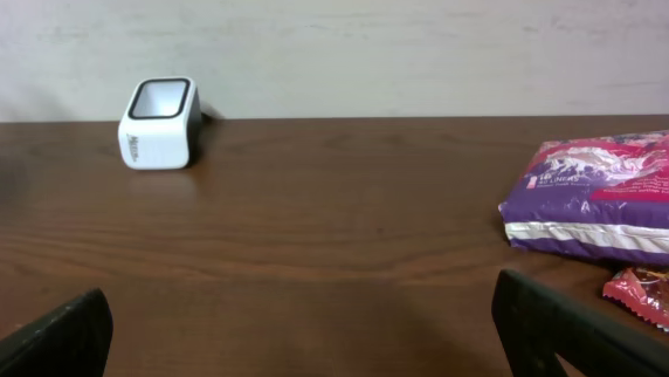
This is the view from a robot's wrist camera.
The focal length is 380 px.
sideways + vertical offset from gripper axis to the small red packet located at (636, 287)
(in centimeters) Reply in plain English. Aligning the claw with the small red packet located at (636, 287) in the end effector's frame takes 25.3 cm to the right and 11.9 cm down.
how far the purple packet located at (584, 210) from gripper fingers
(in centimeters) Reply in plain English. The distance from the fingertips to the purple packet located at (584, 210) is 29.3 cm.
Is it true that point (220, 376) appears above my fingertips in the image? No.
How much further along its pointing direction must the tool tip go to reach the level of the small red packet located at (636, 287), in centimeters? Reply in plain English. The small red packet located at (636, 287) lies ahead of the gripper tips, along the gripper axis, by 14.8 cm.
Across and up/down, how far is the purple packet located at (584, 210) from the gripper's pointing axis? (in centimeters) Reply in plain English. To line the gripper up with the purple packet located at (584, 210) in its own frame, it should move 22.1 cm to the right and 7.1 cm down.
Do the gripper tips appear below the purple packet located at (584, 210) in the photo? Yes.
